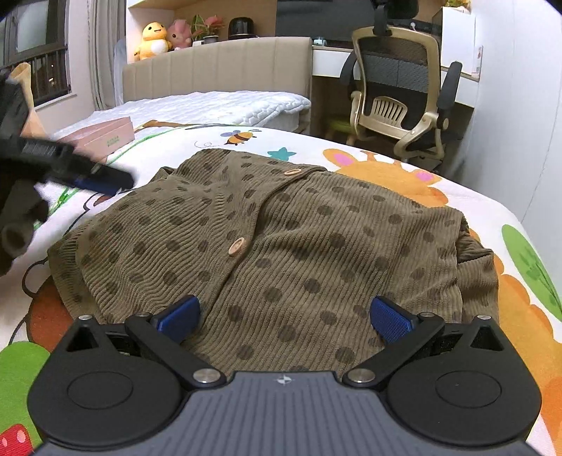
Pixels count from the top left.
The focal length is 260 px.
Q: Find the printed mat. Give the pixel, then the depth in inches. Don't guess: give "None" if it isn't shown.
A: (415, 175), 13in
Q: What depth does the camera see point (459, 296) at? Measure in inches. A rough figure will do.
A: approx. 5in
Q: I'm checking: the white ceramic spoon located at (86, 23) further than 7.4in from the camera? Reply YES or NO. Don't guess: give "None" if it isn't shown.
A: None
